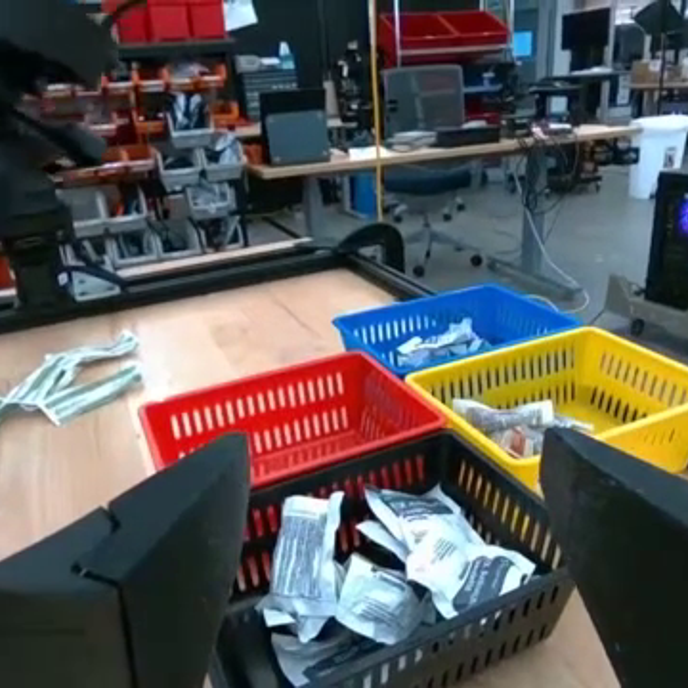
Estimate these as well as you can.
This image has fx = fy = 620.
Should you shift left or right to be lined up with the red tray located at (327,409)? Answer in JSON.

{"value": "left"}

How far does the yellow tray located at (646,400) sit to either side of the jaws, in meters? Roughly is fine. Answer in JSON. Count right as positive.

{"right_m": 0.19}

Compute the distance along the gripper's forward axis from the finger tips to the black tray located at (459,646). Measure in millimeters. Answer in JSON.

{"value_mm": 86}

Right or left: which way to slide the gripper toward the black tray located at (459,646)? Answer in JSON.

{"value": "right"}

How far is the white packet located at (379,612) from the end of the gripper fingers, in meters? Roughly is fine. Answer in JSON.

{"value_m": 0.17}

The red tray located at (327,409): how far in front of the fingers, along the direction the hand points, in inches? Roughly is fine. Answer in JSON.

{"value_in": 11}

